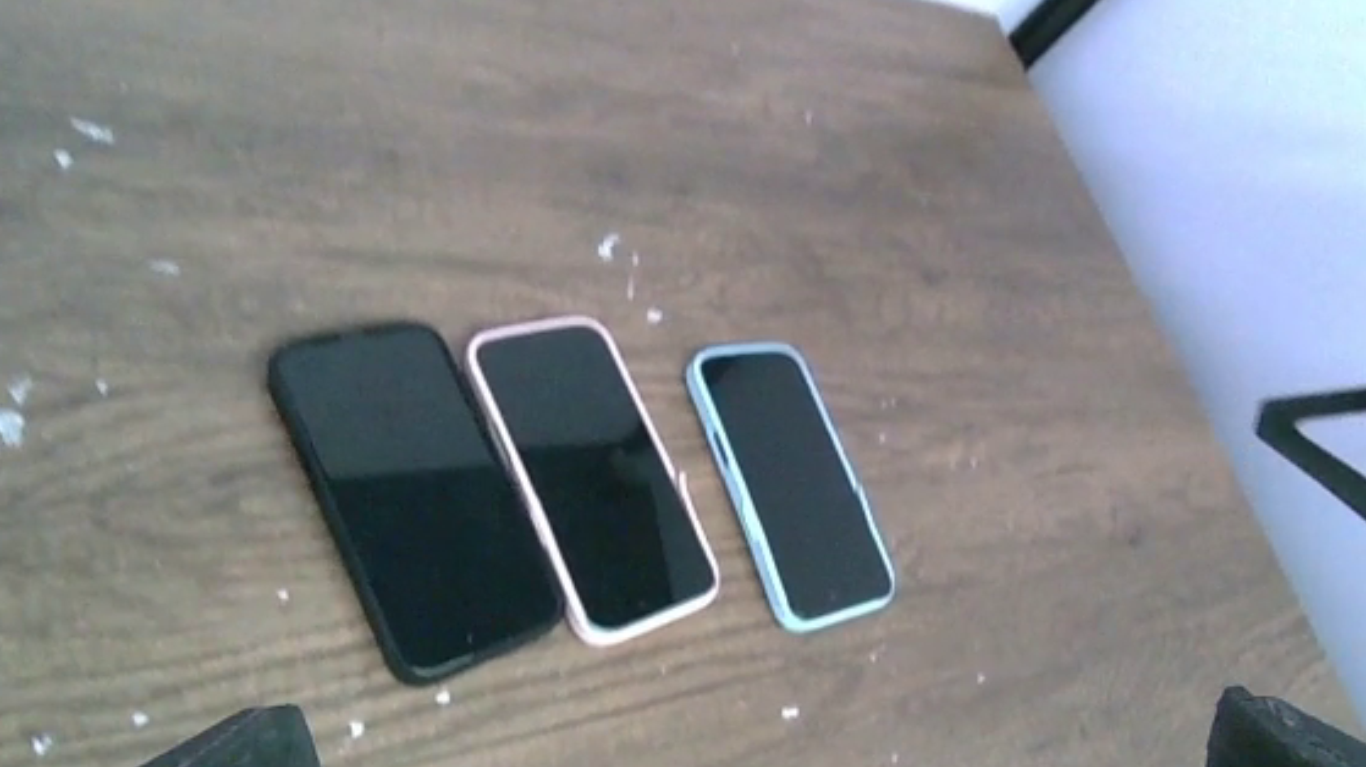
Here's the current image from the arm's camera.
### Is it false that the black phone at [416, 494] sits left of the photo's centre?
No.

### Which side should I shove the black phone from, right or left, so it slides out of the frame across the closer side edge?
Right.

